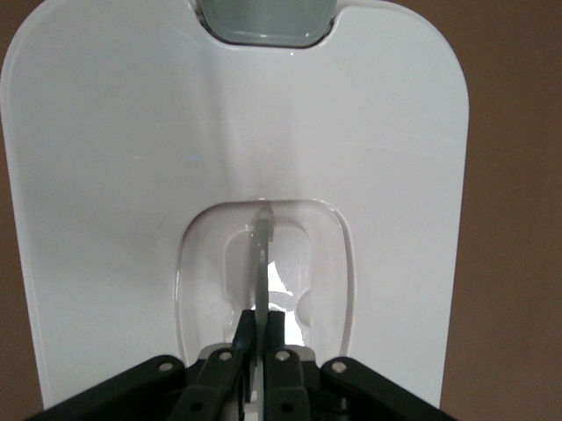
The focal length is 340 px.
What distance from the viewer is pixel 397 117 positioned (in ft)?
0.607

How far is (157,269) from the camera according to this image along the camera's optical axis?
184 millimetres

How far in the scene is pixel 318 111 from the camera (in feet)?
0.583

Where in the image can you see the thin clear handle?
[262, 255]

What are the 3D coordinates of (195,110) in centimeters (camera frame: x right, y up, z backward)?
(-4.4, 5.1, -16.7)

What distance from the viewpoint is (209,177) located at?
0.587 feet

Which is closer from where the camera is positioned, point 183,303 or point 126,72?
point 126,72

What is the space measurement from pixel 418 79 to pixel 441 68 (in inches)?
0.57

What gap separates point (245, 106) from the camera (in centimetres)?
17.1

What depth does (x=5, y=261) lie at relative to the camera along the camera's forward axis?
0.310 metres

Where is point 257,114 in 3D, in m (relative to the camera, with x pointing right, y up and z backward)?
(-0.013, 0.051, -0.173)

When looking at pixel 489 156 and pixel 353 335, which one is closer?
pixel 353 335

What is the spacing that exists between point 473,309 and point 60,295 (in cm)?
41.0

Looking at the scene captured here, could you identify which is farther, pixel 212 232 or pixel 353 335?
pixel 353 335

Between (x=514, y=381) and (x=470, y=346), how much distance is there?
0.086 meters

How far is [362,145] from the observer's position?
186 mm

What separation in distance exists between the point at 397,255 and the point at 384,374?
0.081 m

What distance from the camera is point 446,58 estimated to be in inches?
7.19
